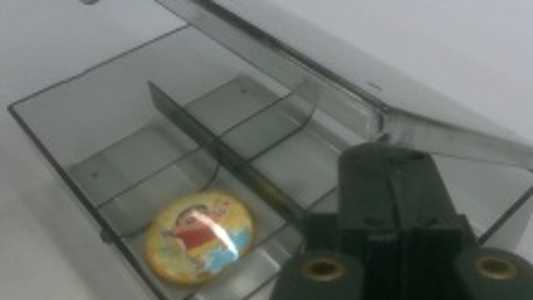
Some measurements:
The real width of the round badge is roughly 4.4 cm.
